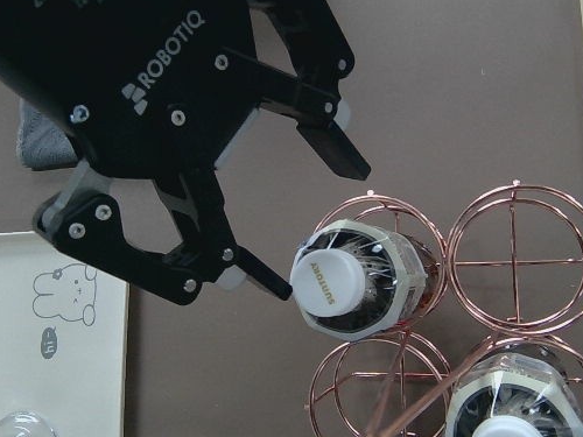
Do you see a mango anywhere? Nope
Find any tea. Give the pixel, then the depth in m. <346, 283>, 0.267 metres
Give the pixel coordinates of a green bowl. Not in frame
